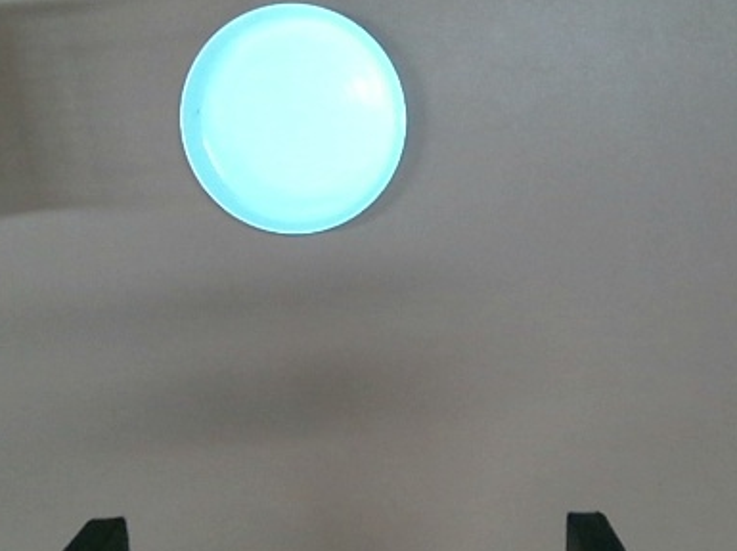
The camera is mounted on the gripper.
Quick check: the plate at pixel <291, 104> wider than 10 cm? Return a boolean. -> true
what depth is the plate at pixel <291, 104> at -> approximately 61.3 cm
